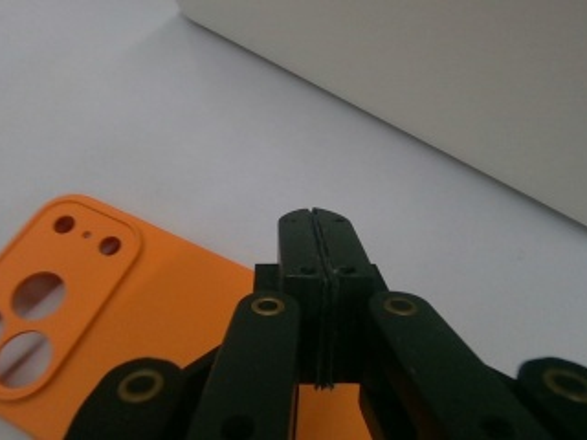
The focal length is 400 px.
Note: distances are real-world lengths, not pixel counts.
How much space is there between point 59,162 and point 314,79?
126 mm

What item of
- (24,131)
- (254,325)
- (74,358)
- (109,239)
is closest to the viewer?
(254,325)

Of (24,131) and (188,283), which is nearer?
(188,283)

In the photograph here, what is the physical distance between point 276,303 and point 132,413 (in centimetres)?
2.8

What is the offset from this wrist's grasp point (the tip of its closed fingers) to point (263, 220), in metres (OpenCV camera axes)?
(-0.016, -0.006, 0.052)

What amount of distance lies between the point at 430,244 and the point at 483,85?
6.5cm

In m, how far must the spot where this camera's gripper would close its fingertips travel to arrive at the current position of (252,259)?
0.048

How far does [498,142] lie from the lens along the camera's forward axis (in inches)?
6.67

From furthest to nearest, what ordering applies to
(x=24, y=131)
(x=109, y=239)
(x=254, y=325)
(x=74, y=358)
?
(x=24, y=131), (x=109, y=239), (x=74, y=358), (x=254, y=325)

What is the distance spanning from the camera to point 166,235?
14.3 centimetres

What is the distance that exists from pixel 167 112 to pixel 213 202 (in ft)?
0.189

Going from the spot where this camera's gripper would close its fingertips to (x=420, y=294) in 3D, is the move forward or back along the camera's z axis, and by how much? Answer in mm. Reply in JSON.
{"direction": "forward", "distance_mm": 44}

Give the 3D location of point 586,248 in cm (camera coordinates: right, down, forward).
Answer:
(12.4, 1.2, 17.7)

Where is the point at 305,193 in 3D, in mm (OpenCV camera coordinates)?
(5, -12, 175)

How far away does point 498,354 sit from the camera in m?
0.149

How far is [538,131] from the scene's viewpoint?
0.156 metres

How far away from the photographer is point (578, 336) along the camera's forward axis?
156 millimetres

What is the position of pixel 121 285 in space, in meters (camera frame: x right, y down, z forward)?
(-0.059, 0.022, 0.132)

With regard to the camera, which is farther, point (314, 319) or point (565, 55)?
point (565, 55)

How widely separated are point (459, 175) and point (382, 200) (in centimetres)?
4.2

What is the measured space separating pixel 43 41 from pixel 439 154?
0.217 meters

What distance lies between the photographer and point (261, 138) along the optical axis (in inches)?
7.40

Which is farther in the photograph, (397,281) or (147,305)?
(397,281)

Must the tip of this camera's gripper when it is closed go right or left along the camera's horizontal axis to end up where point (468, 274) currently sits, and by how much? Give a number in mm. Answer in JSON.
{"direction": "right", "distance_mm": 67}

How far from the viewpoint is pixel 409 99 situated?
0.178 metres

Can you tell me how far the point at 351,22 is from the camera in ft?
0.542

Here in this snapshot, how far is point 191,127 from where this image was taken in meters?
0.187
